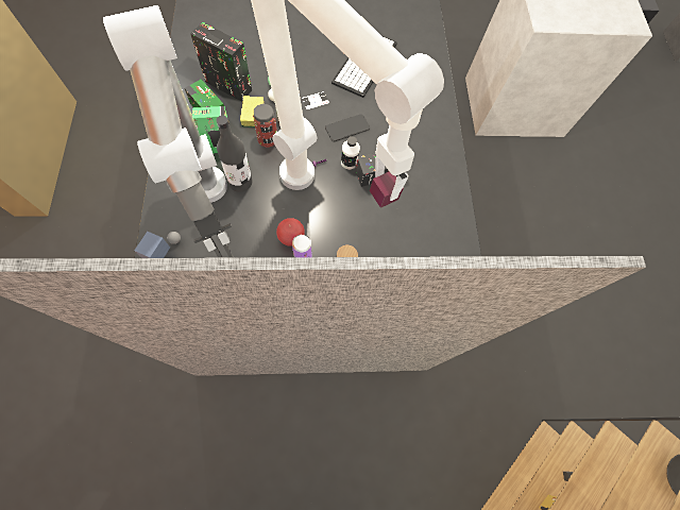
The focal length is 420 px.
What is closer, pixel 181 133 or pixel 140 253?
pixel 181 133

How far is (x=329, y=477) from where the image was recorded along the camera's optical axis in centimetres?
183.0

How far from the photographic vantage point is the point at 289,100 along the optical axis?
1050 mm

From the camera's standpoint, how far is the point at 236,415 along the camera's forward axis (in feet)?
6.228

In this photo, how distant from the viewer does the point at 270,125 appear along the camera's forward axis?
52.35 inches

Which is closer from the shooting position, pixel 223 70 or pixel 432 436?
pixel 223 70

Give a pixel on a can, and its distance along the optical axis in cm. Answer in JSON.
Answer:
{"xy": [302, 247], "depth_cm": 115.6}

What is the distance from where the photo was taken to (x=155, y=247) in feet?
3.930

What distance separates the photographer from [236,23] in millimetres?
1627

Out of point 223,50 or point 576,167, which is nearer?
point 223,50

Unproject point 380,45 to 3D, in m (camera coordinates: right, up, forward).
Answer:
(0.072, 0.369, 0.743)

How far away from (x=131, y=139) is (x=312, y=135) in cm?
166.8

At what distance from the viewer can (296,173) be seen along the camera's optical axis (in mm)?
1324

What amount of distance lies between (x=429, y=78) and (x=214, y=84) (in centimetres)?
100.7

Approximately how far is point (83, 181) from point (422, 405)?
2107mm

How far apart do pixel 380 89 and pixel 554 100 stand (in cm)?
195.1

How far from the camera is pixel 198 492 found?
1.780 metres

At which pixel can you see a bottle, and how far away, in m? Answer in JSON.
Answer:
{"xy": [350, 153], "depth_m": 1.336}

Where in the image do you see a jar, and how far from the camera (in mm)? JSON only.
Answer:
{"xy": [265, 124], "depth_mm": 1316}

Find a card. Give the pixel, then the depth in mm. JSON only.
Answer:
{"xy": [315, 100], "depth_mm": 1512}

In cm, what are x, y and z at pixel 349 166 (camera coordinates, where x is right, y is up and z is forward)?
(3.0, 29.3, 139.8)
